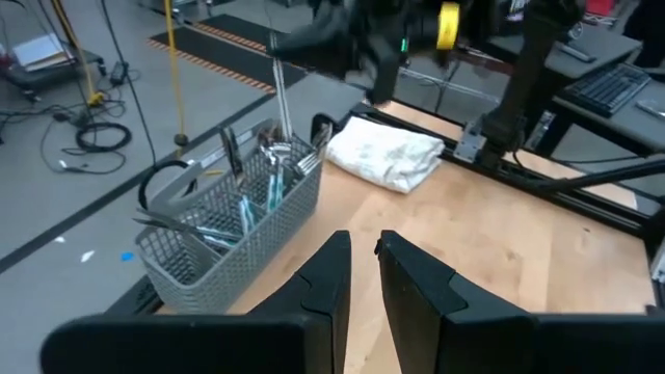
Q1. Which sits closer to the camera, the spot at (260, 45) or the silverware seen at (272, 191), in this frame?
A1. silverware seen at (272, 191)

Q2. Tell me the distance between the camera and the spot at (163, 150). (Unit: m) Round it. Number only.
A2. 2.0

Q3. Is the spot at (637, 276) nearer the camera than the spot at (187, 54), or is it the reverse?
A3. spot at (637, 276)

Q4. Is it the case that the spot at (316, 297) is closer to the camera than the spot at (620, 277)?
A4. yes

